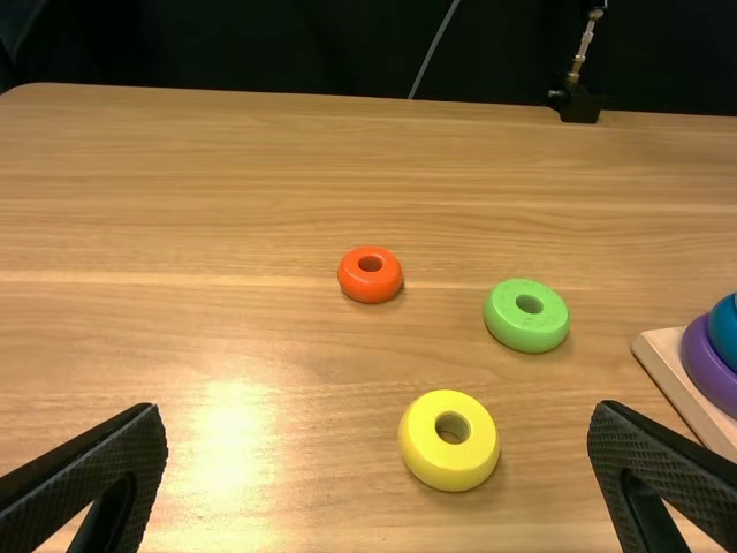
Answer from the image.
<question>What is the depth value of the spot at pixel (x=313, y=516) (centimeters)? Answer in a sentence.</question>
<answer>From where the picture was taken, the spot at pixel (x=313, y=516) is about 19.9 centimeters away.</answer>
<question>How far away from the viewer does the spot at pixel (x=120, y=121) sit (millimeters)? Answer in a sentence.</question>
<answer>The spot at pixel (x=120, y=121) has a depth from the camera of 483 millimeters.</answer>
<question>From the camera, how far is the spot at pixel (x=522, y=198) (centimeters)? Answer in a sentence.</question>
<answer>The distance from the camera to the spot at pixel (x=522, y=198) is 41.4 centimeters.</answer>
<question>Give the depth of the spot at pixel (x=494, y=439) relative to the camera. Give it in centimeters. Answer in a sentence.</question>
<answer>The camera is separated from the spot at pixel (x=494, y=439) by 21.1 centimeters.</answer>
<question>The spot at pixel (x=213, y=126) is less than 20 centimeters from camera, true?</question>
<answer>no</answer>
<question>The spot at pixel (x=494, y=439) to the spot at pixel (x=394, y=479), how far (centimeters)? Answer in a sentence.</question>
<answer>The Euclidean distance from the spot at pixel (x=494, y=439) to the spot at pixel (x=394, y=479) measures 5.1 centimeters.</answer>
